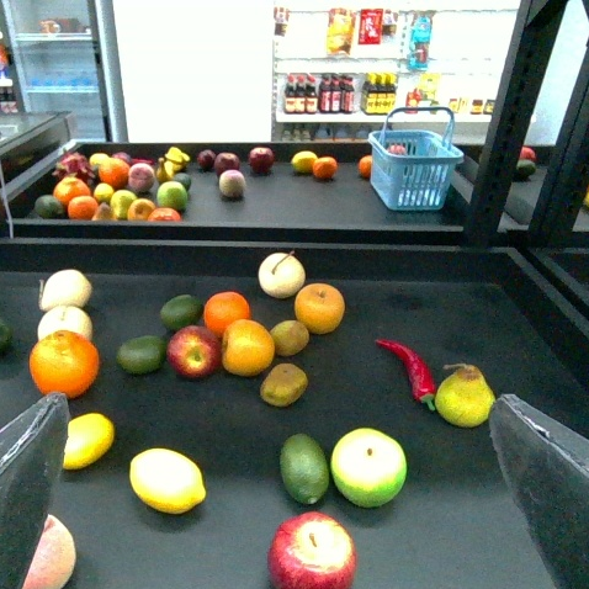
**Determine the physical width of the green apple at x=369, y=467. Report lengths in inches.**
Best guess: 3.3in.

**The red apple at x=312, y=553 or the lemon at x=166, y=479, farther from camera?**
It's the lemon.

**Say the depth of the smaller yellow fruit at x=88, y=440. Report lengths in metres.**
Depth: 0.601m.

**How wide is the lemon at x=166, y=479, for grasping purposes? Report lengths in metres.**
0.085m or so.

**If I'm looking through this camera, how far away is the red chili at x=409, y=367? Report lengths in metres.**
The red chili at x=409, y=367 sits about 0.752m away.

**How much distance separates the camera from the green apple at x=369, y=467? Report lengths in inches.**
Roughly 21.3in from the viewpoint.

